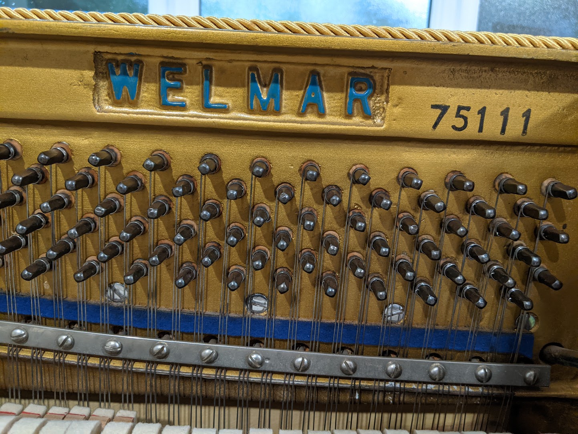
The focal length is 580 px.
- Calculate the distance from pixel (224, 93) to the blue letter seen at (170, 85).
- They're about 3.1 centimetres apart.
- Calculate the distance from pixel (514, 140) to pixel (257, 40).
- They're about 16.0 centimetres apart.
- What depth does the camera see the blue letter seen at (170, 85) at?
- It's roughly 33.0 centimetres from the lens.
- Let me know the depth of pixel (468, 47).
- 31.8 centimetres from the camera.
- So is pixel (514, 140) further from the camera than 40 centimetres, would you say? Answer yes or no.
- No
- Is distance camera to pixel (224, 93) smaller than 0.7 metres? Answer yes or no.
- Yes
